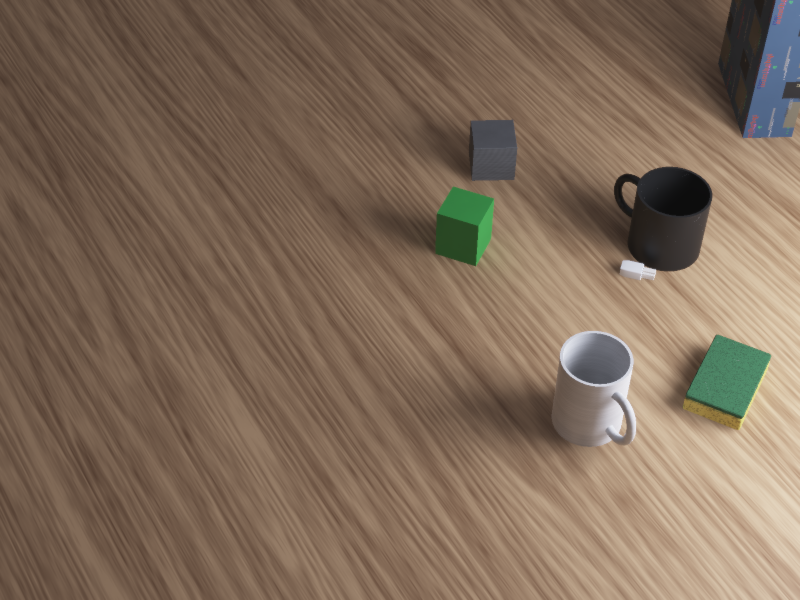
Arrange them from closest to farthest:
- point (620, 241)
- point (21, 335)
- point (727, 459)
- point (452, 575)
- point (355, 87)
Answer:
1. point (452, 575)
2. point (727, 459)
3. point (21, 335)
4. point (620, 241)
5. point (355, 87)

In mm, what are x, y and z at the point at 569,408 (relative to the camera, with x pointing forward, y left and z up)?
(1501, -177, -114)

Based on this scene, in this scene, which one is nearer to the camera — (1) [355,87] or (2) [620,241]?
(2) [620,241]

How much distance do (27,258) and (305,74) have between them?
1.561ft

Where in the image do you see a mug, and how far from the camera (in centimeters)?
[590, 403], 147.9 centimeters

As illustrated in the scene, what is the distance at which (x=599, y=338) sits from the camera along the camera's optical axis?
1.513 metres

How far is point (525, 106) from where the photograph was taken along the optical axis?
1.918 m

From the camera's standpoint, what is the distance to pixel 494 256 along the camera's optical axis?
172.6 cm

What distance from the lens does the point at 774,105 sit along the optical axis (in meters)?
1.838

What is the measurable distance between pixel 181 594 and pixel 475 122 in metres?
0.723

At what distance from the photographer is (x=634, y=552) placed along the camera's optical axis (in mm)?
1443

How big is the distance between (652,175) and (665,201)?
5.3 cm

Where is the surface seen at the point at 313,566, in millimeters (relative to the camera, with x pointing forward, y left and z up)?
(1428, 86, -265)

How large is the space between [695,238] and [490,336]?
272 mm

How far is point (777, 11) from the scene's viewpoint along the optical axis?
173.0 centimetres

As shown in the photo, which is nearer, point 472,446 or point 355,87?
point 472,446

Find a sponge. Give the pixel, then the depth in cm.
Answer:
(727, 382), 156.1 cm

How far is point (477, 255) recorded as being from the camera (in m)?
1.704

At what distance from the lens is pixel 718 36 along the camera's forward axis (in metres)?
2.027
